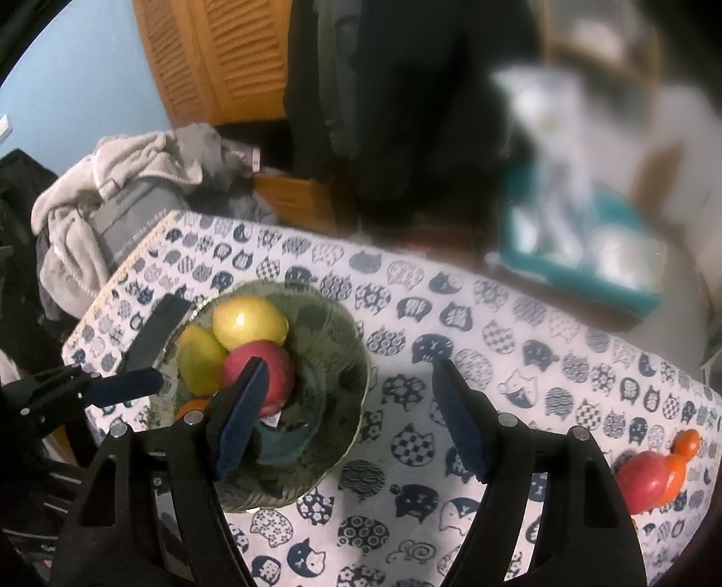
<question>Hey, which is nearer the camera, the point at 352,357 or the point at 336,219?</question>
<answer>The point at 352,357.</answer>
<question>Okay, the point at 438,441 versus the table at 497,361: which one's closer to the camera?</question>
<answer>The point at 438,441.</answer>
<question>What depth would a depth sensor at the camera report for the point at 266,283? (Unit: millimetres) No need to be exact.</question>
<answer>Approximately 324 mm.</answer>
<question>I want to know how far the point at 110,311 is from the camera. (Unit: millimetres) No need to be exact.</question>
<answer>Approximately 363 mm.</answer>
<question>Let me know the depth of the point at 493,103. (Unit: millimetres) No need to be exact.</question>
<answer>Approximately 326 mm.</answer>
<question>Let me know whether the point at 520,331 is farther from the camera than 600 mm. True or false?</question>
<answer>False.</answer>
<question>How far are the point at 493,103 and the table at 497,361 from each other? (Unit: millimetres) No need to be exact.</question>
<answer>Approximately 389 mm.</answer>
